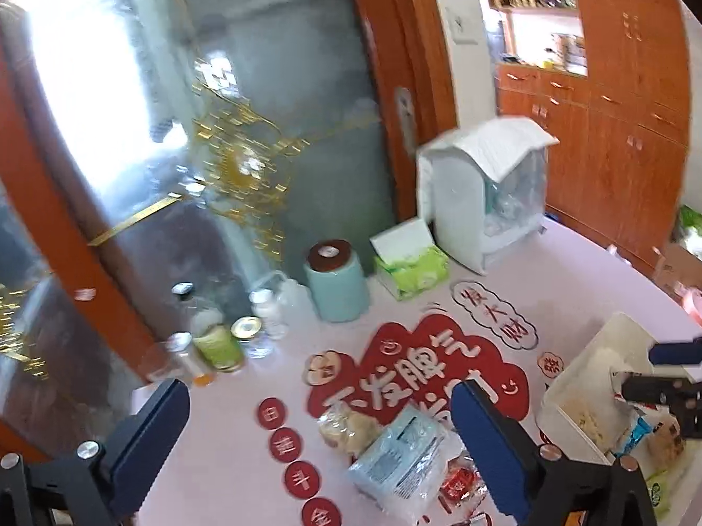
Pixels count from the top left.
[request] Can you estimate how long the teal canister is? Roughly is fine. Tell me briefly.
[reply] 16 centimetres end to end.
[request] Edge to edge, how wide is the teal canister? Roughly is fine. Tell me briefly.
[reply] The teal canister: about 10 centimetres.
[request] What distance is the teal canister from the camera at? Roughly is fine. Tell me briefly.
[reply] 57 centimetres.
